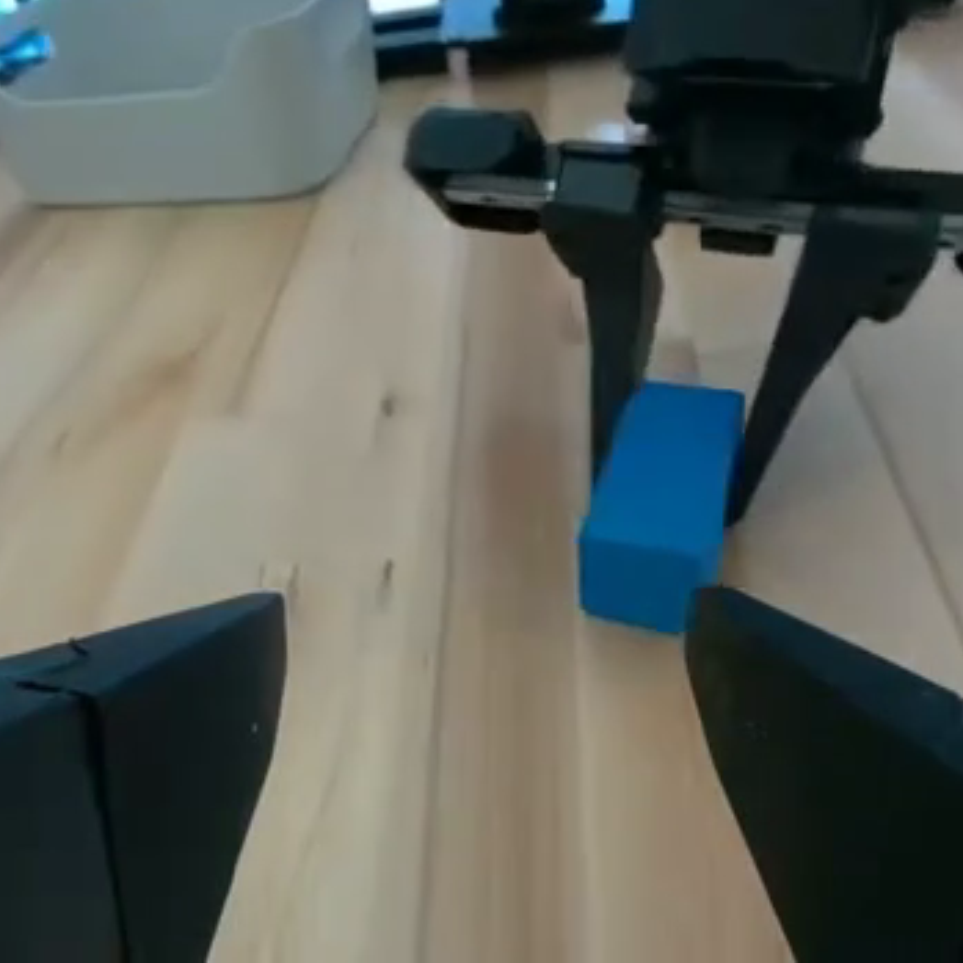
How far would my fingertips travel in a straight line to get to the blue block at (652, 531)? Looks like 109 millimetres.
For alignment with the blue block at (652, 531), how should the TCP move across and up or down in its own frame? You'd move 48 millimetres to the right and 28 millimetres down.
